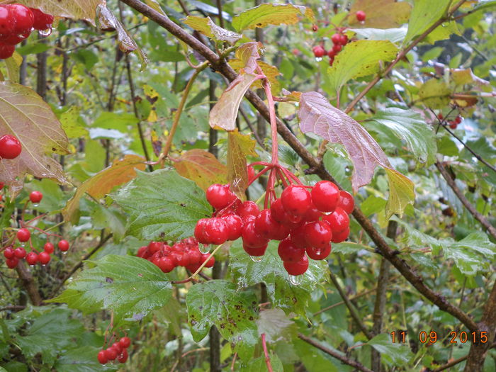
Of the drooping berry bunch seen at x=280, y=219 and the green leaf seen at x=119, y=288, the shallower in depth is the drooping berry bunch.
Of the spot at pixel x=130, y=268 and the single ripe berry seen at x=325, y=195, the shallower in depth is the single ripe berry seen at x=325, y=195.
Of the spot at pixel x=163, y=212 and the spot at pixel x=307, y=112, the shallower in depth is the spot at pixel x=307, y=112.
The z-distance from the camera to the spot at pixel x=206, y=310 is 20.5 cm.
The drooping berry bunch seen at x=280, y=219 and the green leaf seen at x=119, y=288 sit about 7.1 cm from each other.
